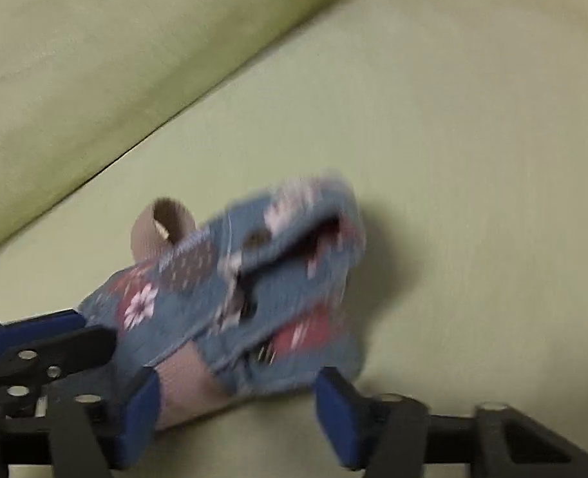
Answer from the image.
the spot at (257, 173) distance from viewpoint (inches) = 13.6
the spot at (75, 71) distance from viewpoint (inches) = 19.6
the spot at (55, 427) ↔ the spot at (75, 71) distance (inches) = 20.6
Distance (the spot at (572, 71), the spot at (257, 173)) (inches) = 9.1
the spot at (427, 113) distance from viewpoint (inches) = 11.4
the spot at (408, 187) farther than the spot at (324, 445) by (inches) = 3.0
